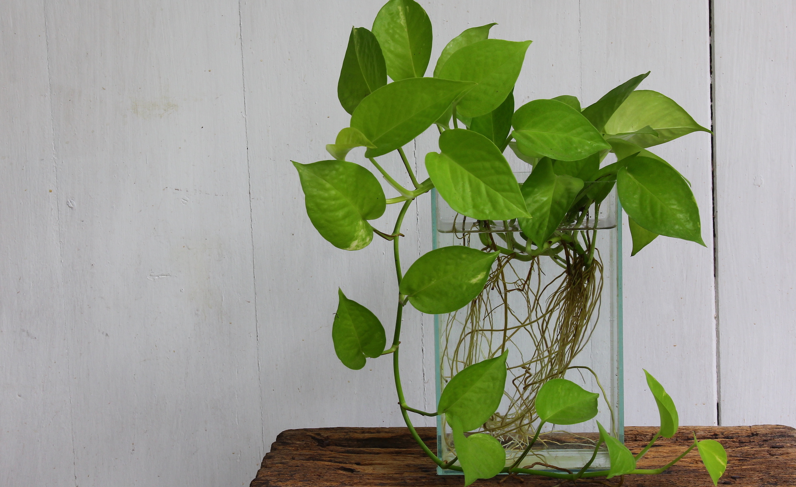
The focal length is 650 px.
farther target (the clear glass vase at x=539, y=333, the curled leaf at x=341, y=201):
the clear glass vase
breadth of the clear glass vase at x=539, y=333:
6.8 inches
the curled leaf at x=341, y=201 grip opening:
2.4 inches
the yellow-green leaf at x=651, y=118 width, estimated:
1.9 inches
